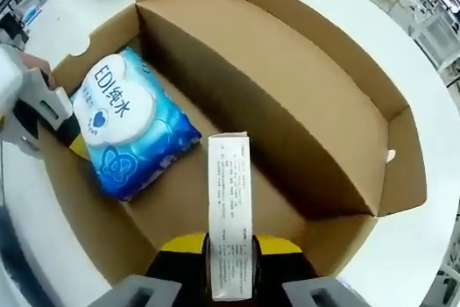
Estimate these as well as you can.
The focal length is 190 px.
how wide would u say the white medicine carton is about 0.028 metres
How far is the white medicine carton from where the picture was taken? about 0.116 metres
Which sits closer to the camera, the wet wipes pack or the shoe box, in this frame? the shoe box
